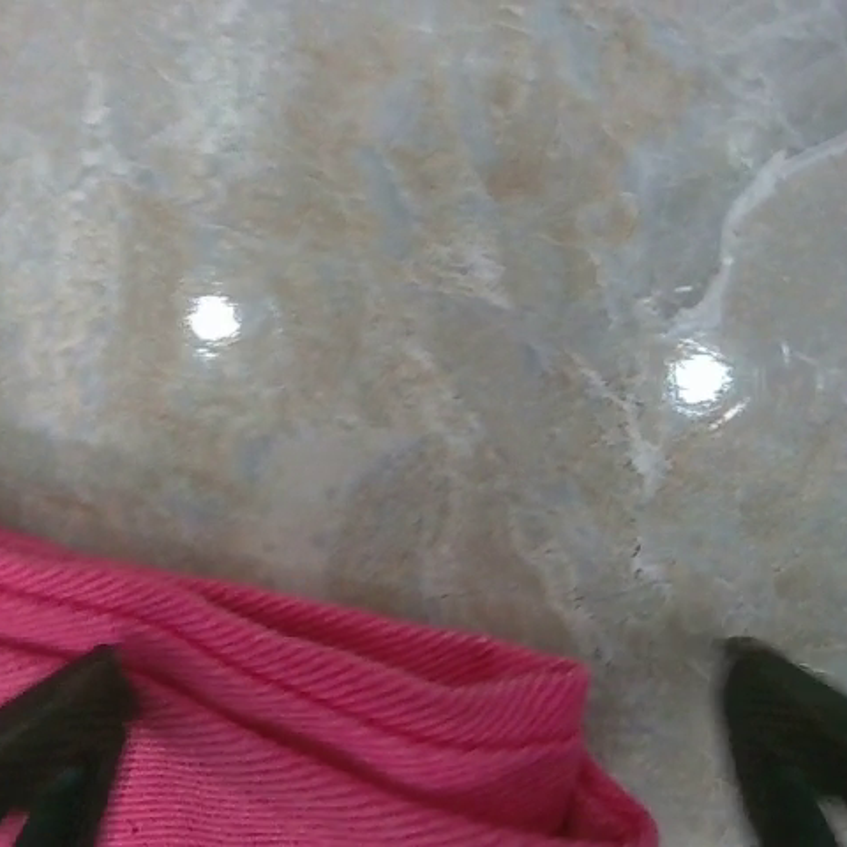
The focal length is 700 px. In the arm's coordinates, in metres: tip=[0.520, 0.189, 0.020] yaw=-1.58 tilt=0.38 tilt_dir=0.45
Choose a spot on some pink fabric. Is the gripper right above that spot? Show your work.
Pink fabric: at (307, 724)
Where the gripper would land: (425, 679)
Gap right in the picture ≈ -0.016 m
Gap up in the picture ≈ -0.006 m
Picture right, in the arm's axes = (cos(yaw), sin(yaw)) = (cos(-1.58), sin(-1.58)) = (-0.009, -1.000)
Picture up, in the arm's axes = (-sin(yaw), cos(yaw)) = (1.000, -0.009)
Move = gap right · picture right + gap up · picture up = -0.016 · (-0.009, -1.000) + (-0.006) · (1.000, -0.009) = (-0.006, 0.016) m
Target = tip + move = (0.520, 0.189) + (-0.006, 0.016) = (0.514, 0.205) m
Distance to move = √((-0.006)² + 0.016²) = 0.017 m
Lined up (within 0.02 m)? 0.017 < 0.02, so yes
